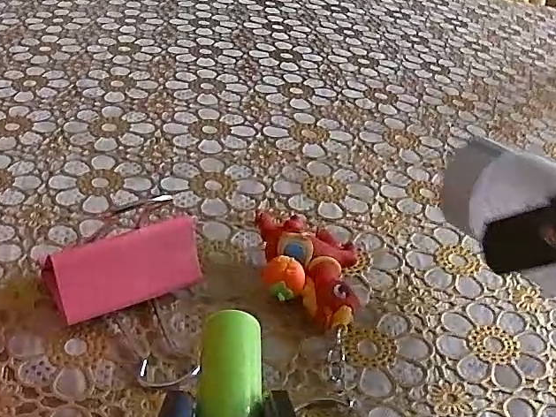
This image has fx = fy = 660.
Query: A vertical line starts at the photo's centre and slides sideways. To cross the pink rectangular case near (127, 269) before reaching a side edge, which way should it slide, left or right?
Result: left
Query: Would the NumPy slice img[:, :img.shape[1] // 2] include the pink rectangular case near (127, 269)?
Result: yes
